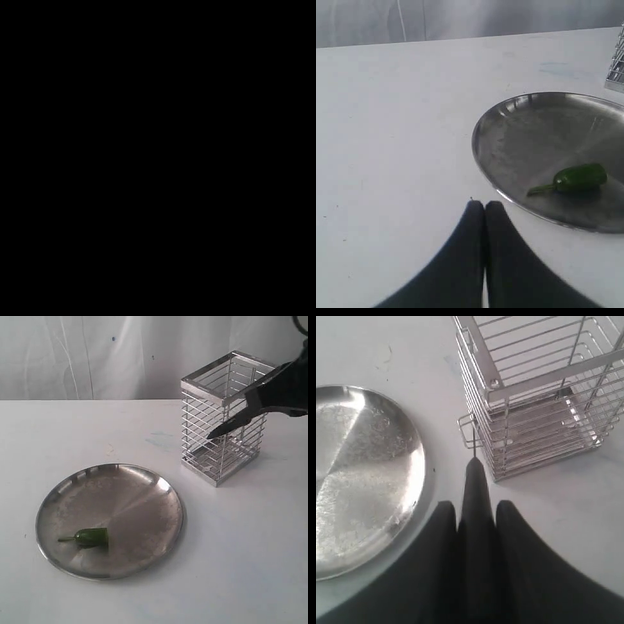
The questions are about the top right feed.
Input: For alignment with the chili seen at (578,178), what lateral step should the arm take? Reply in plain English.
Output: The off-center distance of the chili seen at (578,178) from the gripper centerline is 99 mm right.
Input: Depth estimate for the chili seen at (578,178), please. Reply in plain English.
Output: From where the picture was taken, the chili seen at (578,178) is about 327 mm away.
